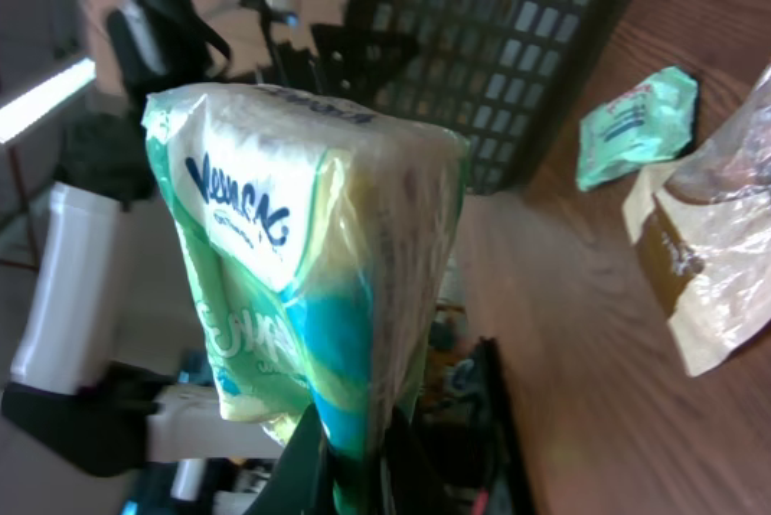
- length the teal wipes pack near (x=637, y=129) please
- around 11 centimeters
